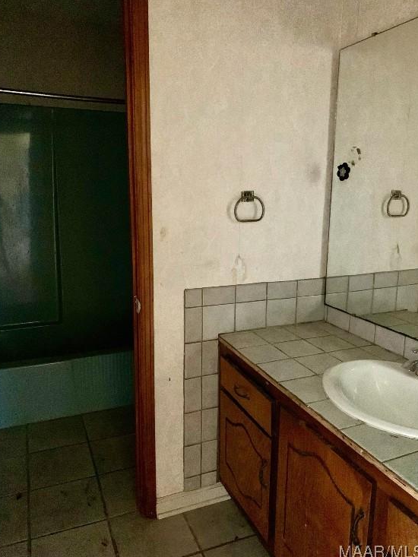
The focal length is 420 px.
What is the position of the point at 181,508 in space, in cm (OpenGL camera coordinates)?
(-13, -104, -190)

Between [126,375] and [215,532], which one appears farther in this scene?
[126,375]

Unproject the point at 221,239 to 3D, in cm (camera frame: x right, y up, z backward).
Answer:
(5, 16, -174)

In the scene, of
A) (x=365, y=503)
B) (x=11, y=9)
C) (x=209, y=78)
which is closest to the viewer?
(x=365, y=503)

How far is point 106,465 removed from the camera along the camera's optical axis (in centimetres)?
221

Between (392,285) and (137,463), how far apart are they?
52.1 inches

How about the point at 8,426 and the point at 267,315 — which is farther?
the point at 8,426

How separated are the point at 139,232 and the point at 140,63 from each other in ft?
1.98

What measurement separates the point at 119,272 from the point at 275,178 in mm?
1565

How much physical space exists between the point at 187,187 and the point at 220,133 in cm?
25

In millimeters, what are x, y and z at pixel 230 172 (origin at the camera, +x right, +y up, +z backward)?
(88, 428, -1701)

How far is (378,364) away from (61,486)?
1605 millimetres

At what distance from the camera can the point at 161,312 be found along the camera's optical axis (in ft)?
5.60

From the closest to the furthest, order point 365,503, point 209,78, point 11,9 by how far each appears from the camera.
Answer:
point 365,503 → point 209,78 → point 11,9

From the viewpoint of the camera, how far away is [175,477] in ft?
6.15

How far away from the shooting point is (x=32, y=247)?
272 centimetres

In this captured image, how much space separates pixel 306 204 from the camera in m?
1.86

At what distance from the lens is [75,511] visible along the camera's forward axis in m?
1.89

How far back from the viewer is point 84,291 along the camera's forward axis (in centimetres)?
292

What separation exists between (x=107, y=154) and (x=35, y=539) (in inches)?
86.6

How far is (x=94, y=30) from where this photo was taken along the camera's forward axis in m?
2.68

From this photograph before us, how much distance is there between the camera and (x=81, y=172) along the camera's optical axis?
2778 mm

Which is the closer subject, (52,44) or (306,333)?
(306,333)
